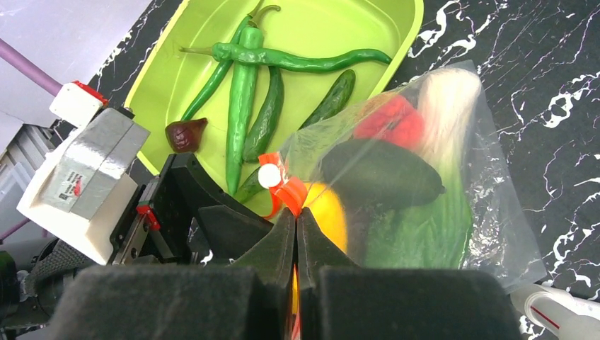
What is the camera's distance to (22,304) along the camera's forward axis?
0.169 metres

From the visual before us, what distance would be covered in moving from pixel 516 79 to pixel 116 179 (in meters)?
0.417

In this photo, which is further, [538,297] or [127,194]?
[538,297]

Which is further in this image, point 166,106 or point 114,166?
point 166,106

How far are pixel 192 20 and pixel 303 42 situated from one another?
152 millimetres

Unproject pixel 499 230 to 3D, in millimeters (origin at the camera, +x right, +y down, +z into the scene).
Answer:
(222, 64, 339)

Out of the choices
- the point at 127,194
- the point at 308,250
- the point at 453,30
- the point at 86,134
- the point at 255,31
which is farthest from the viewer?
the point at 255,31

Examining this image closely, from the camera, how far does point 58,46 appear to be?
490mm

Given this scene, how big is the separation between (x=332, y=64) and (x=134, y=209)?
30.6cm

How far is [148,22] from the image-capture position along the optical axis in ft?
1.673

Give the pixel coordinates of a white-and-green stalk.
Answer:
[450, 99]

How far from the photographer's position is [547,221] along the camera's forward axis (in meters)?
0.337

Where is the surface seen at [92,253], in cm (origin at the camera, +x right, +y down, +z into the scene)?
(-10.4, 4.0, 15.2)

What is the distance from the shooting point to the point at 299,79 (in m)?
0.423

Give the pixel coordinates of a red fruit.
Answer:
(393, 117)

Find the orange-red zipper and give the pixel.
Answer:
(290,193)

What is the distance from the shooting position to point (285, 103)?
1.393 feet

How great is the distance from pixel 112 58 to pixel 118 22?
0.200ft

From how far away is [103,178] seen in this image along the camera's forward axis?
139 mm

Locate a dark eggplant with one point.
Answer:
(382, 173)

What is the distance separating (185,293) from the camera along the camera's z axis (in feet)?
0.105
